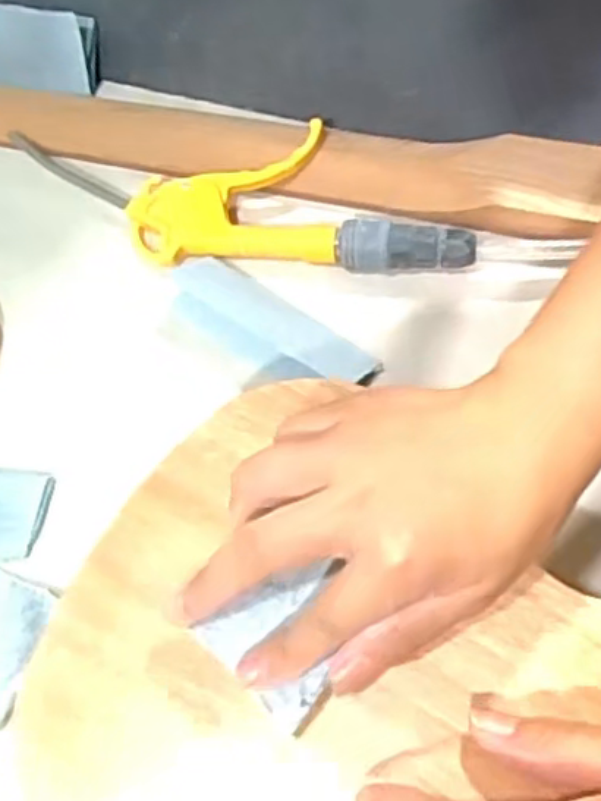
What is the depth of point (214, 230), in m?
0.505
